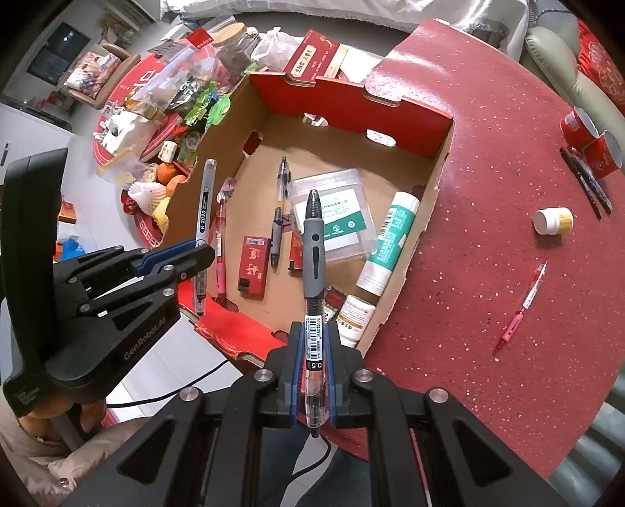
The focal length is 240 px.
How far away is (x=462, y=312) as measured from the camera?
23.6cm

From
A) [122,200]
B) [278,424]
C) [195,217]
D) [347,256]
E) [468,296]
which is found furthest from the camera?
[122,200]

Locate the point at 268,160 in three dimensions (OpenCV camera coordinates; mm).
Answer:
(-61, -141, 294)

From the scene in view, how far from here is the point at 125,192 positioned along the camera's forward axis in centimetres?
57.2

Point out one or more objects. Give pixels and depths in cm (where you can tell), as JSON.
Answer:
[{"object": "gel pen", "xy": [314, 273], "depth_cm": 11.6}, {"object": "white-and-green tube", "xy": [386, 241], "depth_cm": 23.1}, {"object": "red pen", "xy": [523, 308]}, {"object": "red bench", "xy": [488, 156], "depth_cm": 23.4}, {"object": "white cap-like bottle", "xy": [552, 220]}]

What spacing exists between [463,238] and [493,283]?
2.63 inches

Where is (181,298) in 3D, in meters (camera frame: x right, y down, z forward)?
(-0.150, 0.036, 0.242)

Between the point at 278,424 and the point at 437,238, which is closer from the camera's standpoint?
the point at 278,424

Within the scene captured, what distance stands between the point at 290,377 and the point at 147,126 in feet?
2.522

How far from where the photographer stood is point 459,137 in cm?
24.4

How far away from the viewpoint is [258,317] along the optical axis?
11.21 inches

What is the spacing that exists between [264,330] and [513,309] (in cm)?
30.8

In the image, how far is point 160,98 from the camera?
0.472m

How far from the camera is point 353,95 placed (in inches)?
7.94

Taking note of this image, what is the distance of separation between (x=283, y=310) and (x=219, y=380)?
861mm

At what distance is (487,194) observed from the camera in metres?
0.234

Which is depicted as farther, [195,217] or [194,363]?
[194,363]

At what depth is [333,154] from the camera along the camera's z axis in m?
0.276
